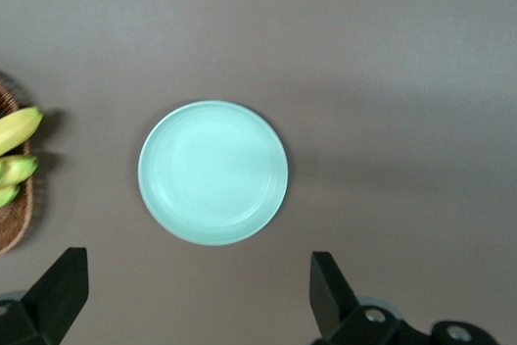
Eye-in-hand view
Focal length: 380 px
In the gripper's forward direction, the gap from the tips to the mint-green plate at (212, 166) measures 36.1 cm.
